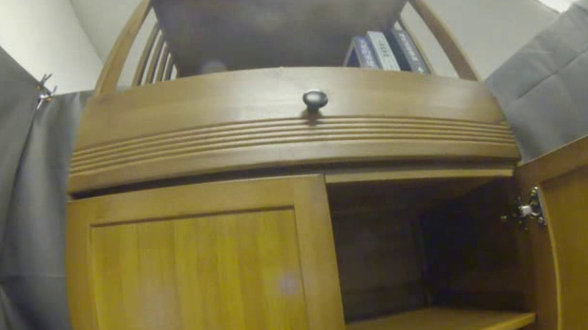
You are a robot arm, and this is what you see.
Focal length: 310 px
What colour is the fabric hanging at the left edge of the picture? The fabric is grey.
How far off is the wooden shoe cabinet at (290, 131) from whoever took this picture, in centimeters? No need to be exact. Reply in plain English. The wooden shoe cabinet at (290, 131) sits 34 cm from the camera.
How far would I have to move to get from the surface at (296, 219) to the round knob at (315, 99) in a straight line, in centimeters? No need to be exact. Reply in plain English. Measured point to point, the surface at (296, 219) and the round knob at (315, 99) are 16 cm apart.
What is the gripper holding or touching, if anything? Nothing that can be seen
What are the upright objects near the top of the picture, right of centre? They look like books
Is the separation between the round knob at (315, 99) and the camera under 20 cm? No
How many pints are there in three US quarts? There are six US pints in three US quarts.
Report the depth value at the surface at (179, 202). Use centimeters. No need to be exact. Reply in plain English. As far as I can tell, the surface at (179, 202) is 30 cm from the camera.
